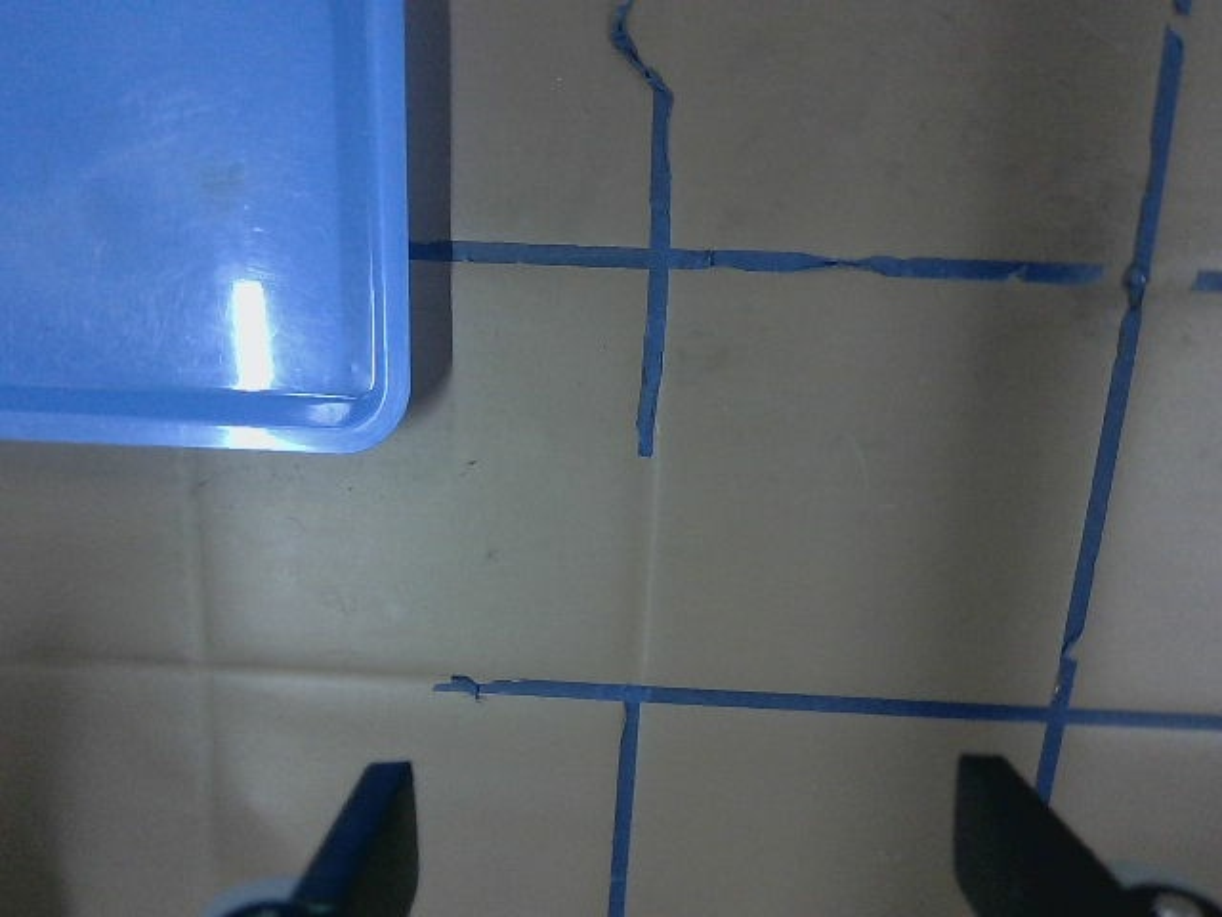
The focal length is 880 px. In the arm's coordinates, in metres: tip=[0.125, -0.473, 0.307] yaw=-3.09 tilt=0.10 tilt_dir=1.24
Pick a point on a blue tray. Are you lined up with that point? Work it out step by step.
Blue tray: at (205, 151)
Spot straight below the gripper: (660, 461)
Gap right in the image ≈ -0.223 m
Gap up in the image ≈ 0.159 m
Image right, in the arm's axes = (cos(yaw), sin(yaw)) = (cos(-3.09), sin(-3.09)) = (-0.999, -0.052)
Image up, in the arm's axes = (-sin(yaw), cos(yaw)) = (0.052, -0.999)
Move = gap right * image right + gap up * image up = -0.223 * (-0.999, -0.052) + 0.159 * (0.052, -0.999) = (0.231, -0.147) m
Goal = tip + move = (0.125, -0.473) + (0.231, -0.147) = (0.356, -0.620) m
Distance to move = sqrt(0.231^2 + (-0.147)^2) = 0.274 m
Lined up (within 0.02 m)? 0.274 >= 0.02, so no
